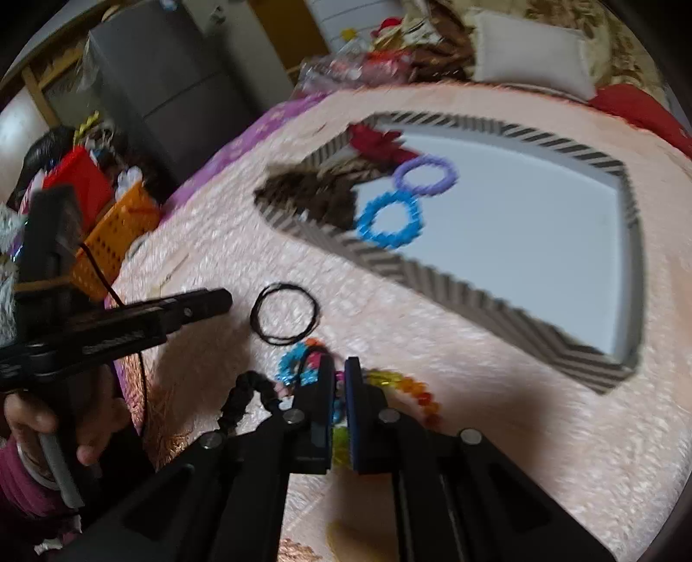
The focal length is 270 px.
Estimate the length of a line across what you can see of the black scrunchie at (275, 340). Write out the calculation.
Physical size ~ 5.1 cm
Edges: (260, 338), (306, 290)
Size in pixels = sqrt((306 - 260)**2 + (338 - 290)**2) = 66 px
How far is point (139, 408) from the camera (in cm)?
19.9
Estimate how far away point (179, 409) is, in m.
0.181
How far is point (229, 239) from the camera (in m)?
0.305
